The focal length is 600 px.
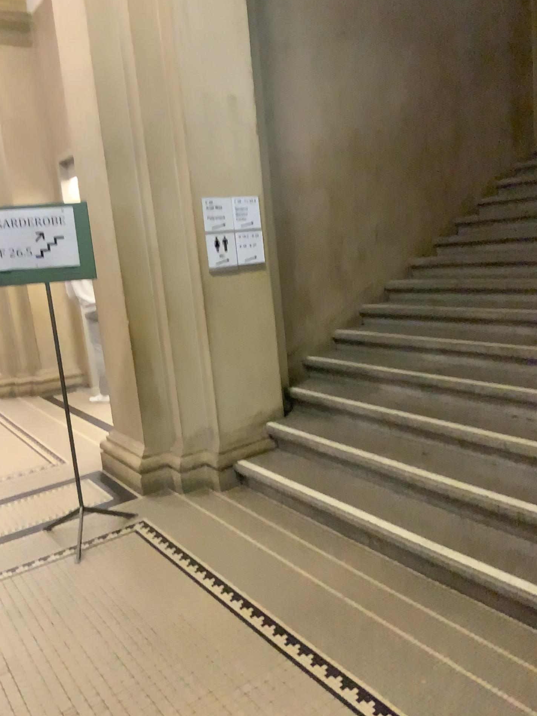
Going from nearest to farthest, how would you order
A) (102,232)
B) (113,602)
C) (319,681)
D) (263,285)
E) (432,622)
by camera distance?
(319,681)
(432,622)
(113,602)
(102,232)
(263,285)

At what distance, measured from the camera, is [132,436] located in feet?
13.3

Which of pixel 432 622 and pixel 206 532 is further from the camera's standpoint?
pixel 206 532

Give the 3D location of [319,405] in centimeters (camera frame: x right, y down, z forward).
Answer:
(35, 32, 413)

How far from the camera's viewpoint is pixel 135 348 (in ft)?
12.8

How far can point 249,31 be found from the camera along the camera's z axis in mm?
3966

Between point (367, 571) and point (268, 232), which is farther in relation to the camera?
point (268, 232)

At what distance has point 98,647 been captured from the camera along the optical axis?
2.39 meters

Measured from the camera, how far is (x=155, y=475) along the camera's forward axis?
394cm

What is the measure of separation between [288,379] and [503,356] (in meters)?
1.55

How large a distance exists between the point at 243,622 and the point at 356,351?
2.45 metres

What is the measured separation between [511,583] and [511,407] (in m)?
1.11

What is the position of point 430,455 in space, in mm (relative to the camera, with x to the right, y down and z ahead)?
(851, 516, 3189)

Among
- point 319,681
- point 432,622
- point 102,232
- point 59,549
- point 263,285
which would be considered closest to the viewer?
point 319,681

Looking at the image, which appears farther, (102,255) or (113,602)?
(102,255)

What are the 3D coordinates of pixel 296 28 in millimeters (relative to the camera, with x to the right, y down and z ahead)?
(205, -2373, 4346)

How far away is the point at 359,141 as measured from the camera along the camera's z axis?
4.83m

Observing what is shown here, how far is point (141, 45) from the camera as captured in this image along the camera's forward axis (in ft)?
11.4

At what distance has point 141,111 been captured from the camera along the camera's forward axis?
354cm

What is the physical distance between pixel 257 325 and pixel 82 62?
189cm

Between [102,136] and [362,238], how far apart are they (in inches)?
88.6

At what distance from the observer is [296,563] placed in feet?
9.45

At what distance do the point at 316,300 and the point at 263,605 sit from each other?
8.62ft
